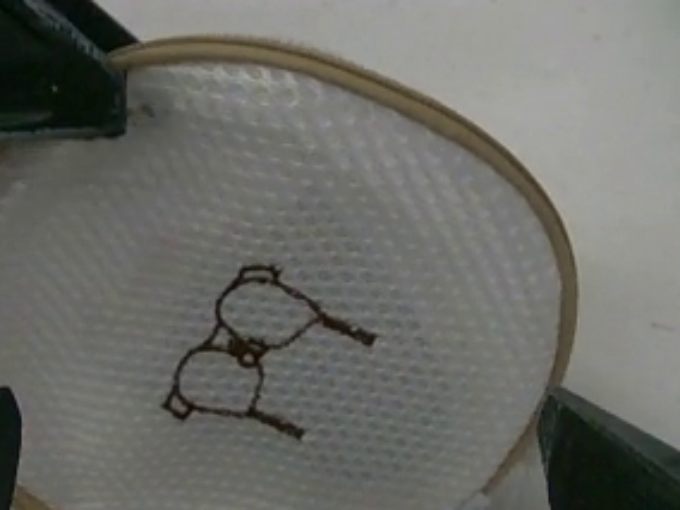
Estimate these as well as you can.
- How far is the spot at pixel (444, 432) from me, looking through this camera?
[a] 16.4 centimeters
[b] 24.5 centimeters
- [b] 24.5 centimeters
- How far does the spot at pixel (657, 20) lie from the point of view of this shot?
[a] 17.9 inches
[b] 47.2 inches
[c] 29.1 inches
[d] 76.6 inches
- [a] 17.9 inches
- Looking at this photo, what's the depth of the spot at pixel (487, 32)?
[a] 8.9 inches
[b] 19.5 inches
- [b] 19.5 inches
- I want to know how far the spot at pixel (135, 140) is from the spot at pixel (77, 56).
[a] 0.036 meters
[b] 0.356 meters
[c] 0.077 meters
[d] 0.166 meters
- [a] 0.036 meters
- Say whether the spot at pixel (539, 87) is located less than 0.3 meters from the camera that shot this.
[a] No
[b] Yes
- [a] No
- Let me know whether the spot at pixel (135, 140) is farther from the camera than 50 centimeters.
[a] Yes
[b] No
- [b] No
